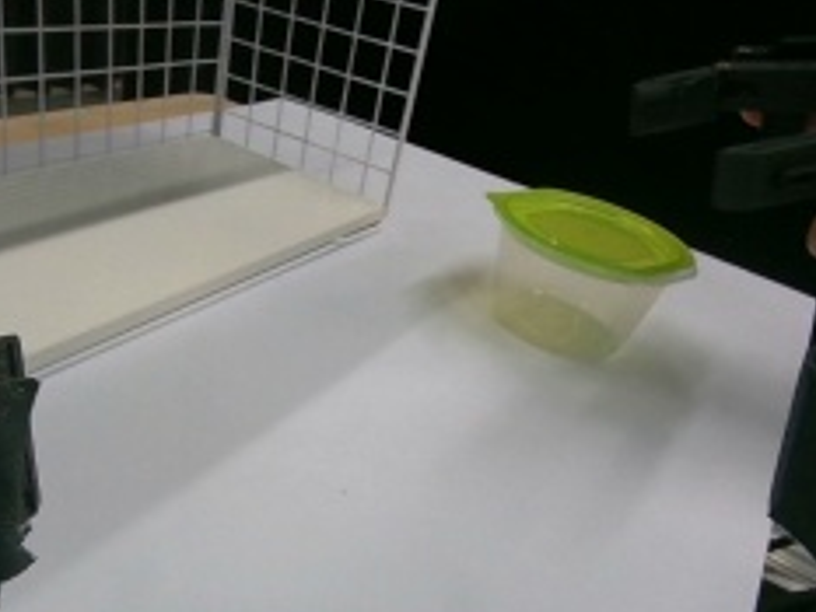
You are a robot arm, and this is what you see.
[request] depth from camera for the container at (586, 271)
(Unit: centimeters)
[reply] 38.5 centimeters from the camera.
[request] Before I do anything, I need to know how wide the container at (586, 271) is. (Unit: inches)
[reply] Maybe 4.0 inches.
